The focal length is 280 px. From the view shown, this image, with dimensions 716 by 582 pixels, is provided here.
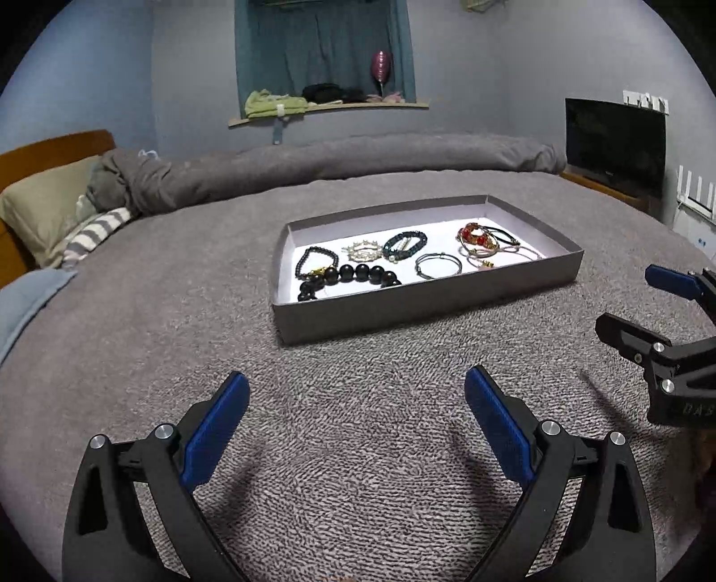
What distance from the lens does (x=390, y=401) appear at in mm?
149

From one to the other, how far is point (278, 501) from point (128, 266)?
1.661ft

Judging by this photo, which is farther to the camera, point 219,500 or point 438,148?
point 438,148

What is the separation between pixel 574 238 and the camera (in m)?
0.306

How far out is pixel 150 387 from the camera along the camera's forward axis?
16.0cm

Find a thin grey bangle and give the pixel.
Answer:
[437, 264]

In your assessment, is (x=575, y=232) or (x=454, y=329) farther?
(x=575, y=232)

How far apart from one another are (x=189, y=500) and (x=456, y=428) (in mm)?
128

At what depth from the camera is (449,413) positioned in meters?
0.136

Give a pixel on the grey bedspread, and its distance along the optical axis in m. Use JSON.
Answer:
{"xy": [358, 425], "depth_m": 0.138}

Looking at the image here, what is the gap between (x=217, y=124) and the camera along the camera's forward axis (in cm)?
164.4

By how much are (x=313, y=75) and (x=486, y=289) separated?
283.8cm

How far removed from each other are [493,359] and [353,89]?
2.631 meters

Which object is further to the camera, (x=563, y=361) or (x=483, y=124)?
(x=483, y=124)

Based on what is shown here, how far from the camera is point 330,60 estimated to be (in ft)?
6.422

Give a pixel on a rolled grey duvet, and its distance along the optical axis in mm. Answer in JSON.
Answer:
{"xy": [358, 159], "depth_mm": 700}

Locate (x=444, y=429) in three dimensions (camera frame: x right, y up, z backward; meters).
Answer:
(0.046, -0.071, -0.129)

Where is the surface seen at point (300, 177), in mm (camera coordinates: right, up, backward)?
(-159, 323, -698)

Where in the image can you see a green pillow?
(49, 206)

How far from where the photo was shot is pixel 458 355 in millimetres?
172

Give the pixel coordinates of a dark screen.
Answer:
(615, 143)

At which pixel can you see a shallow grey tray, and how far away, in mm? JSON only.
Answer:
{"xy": [425, 305], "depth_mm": 197}

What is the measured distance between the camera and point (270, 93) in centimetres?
191.4
